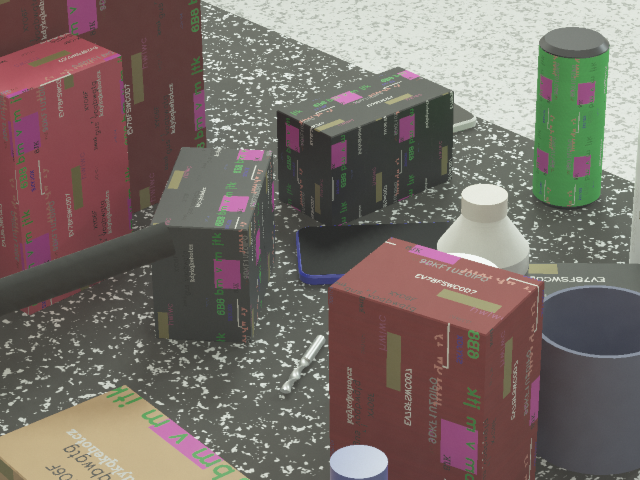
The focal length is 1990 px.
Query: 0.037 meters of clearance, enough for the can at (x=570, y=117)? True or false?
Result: false
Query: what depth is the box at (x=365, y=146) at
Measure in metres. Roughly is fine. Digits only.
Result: 1.5
